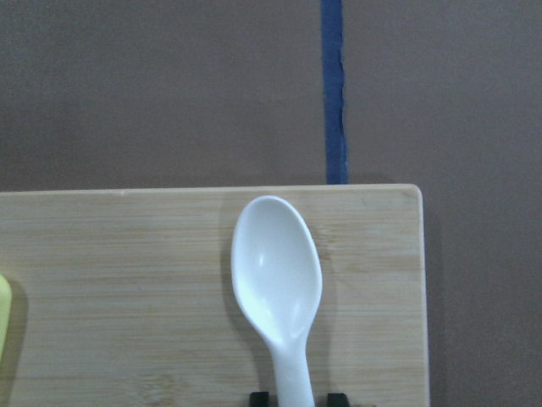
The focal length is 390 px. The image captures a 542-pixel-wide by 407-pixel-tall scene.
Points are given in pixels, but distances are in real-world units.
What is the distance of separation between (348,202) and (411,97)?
0.061 metres

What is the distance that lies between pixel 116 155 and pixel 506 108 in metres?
0.178

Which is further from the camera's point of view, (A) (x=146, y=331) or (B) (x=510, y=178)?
(B) (x=510, y=178)

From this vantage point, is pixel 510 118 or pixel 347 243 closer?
pixel 347 243

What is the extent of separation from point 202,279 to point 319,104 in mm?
92

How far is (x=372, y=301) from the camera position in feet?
0.512

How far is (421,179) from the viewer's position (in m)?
0.176

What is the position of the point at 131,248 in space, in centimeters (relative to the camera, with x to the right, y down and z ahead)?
(-5.6, 1.7, 15.7)

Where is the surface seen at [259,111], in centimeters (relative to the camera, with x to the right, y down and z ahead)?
(-0.5, -4.2, 17.8)

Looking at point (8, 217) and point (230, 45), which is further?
point (230, 45)

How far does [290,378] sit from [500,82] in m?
0.157

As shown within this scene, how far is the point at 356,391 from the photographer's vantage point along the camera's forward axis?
155 millimetres

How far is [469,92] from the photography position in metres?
0.178

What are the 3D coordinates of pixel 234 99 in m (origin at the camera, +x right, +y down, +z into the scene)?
(-0.017, -0.048, 0.178)

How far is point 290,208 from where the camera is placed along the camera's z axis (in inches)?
5.95

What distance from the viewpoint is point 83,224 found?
15.7 cm

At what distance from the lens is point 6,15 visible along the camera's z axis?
0.589ft

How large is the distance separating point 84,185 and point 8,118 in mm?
47

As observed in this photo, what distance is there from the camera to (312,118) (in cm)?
17.8

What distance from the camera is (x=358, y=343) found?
0.155 m

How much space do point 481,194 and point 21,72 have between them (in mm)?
216
